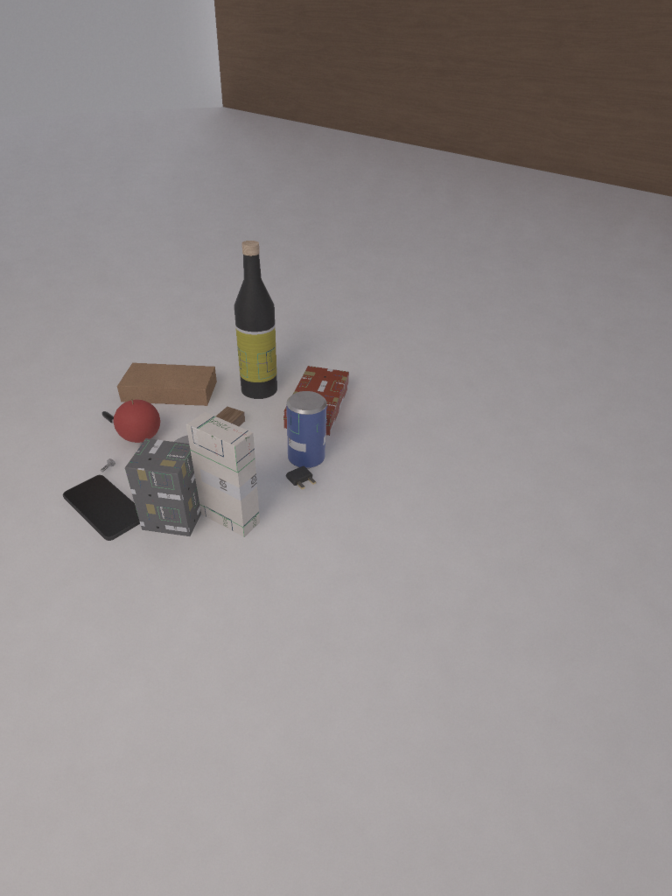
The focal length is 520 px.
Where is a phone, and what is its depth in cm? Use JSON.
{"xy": [103, 507], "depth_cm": 80.6}
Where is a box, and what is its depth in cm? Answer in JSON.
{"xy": [225, 472], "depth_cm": 71.5}
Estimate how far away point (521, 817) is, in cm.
51.1
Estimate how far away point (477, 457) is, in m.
0.952
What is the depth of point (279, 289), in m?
1.537
